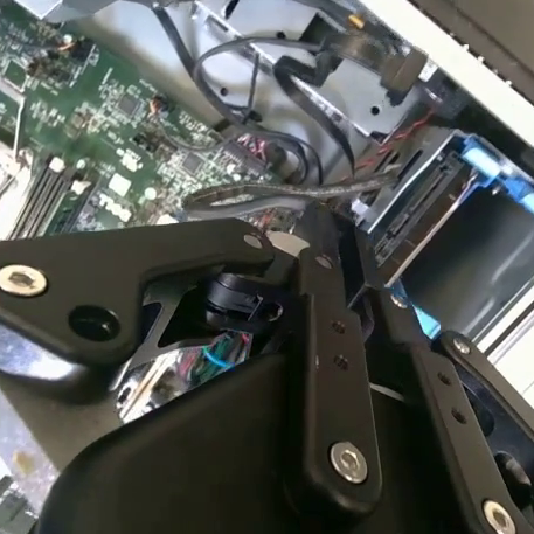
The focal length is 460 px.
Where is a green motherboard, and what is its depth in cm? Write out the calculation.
Location: (102, 131)
Edges: (29, 196), (131, 63)
Apparent span = √((131 − 29)² + (196 − 63)²) = 168 px
Real span ≈ 12.4 cm
Depth = focal length × real span ÷ apparent span = 460 × 12.4 ÷ 168 = 34.0 cm
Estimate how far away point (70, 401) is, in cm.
6.7
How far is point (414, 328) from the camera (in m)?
0.119
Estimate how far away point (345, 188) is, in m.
0.223
